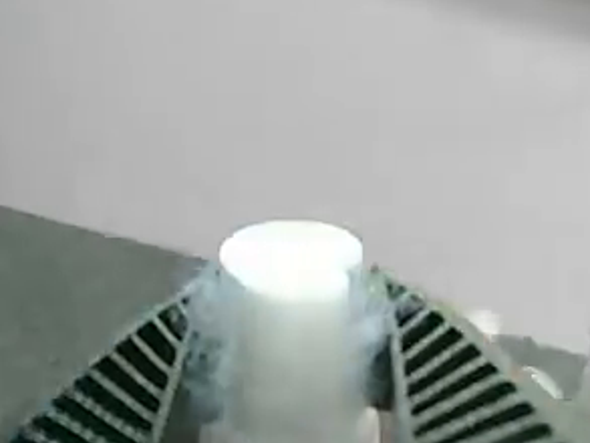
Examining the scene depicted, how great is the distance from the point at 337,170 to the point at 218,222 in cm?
8.2

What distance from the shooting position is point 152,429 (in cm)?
10.5

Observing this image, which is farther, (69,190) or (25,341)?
(69,190)

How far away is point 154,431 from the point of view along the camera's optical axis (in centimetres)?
10.4

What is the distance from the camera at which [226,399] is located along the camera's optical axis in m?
0.123

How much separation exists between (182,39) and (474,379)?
1.351 ft

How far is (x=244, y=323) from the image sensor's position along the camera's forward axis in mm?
119

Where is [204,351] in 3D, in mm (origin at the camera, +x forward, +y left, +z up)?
(122, 12, -17)

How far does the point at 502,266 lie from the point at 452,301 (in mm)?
40

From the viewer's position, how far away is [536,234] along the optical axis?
554 mm

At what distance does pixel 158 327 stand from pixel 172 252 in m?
0.455

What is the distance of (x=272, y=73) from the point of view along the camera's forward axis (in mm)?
503

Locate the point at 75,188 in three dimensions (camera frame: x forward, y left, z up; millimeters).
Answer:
(549, 134, 20)

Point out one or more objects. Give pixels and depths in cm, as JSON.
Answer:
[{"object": "pale wall", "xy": [27, 33], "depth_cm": 49.3}]

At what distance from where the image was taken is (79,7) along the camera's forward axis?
0.484 m

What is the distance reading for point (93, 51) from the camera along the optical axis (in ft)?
1.634
